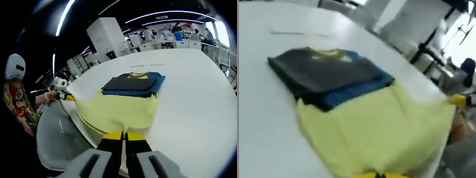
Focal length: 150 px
Input: Report the depth value at point (433, 167).
Output: 24.5 centimetres
Input: Is it point (292, 143) or the yellow garment at (373, 129) that's closer to the camera?
Output: point (292, 143)
Input: Guess how far point (450, 21) is from the lens.
Output: 352.9 centimetres
